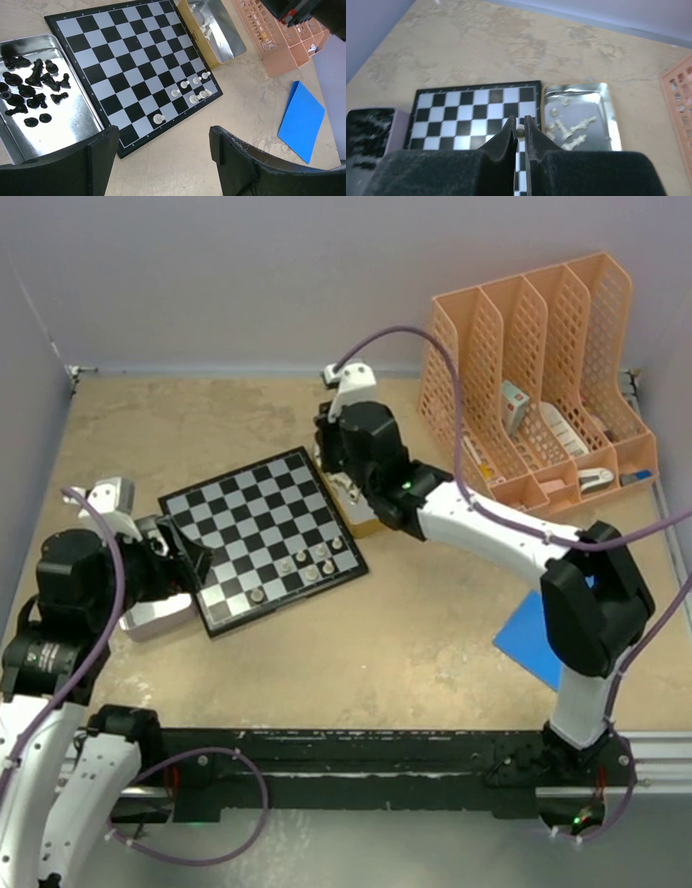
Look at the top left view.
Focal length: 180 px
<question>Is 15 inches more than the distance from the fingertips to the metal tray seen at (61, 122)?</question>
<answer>yes</answer>
